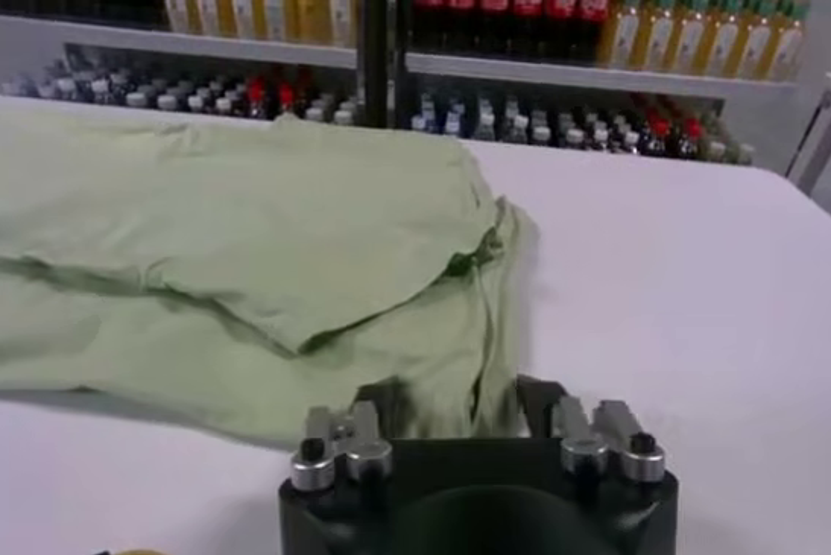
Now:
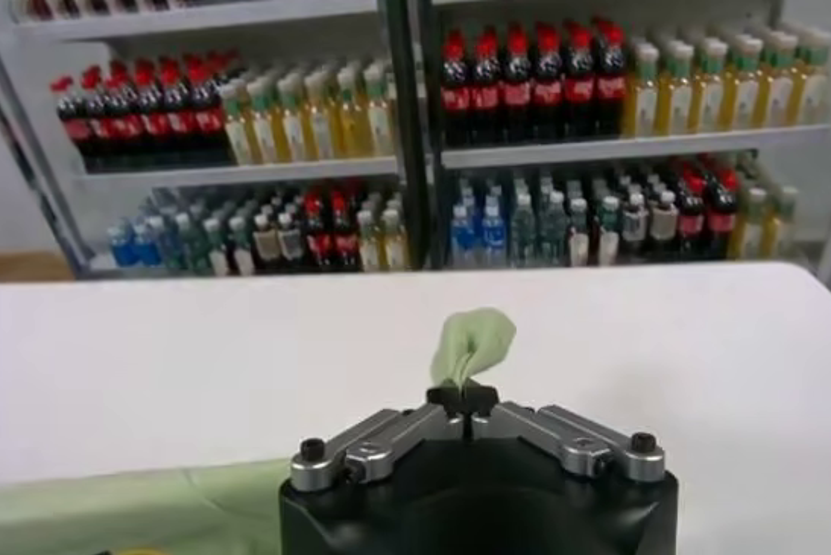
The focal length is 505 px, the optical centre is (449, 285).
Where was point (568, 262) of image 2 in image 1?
hidden
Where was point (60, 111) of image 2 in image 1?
out of view
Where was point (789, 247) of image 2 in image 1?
hidden
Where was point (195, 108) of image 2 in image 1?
out of view
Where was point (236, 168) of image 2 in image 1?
[169, 34]
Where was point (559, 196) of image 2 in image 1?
[524, 121]
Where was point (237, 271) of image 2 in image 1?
hidden
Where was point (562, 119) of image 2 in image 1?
[538, 35]
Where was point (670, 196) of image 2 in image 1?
[634, 138]
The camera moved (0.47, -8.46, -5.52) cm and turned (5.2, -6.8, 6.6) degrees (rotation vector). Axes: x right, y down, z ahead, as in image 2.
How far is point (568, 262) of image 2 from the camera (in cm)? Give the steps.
Same point in image 1: hidden, so can't triangulate
Estimated depth ≈ 131.1 cm
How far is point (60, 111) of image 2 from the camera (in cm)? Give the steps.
Same point in image 1: out of view, so can't triangulate
Estimated depth ≈ 125.3 cm
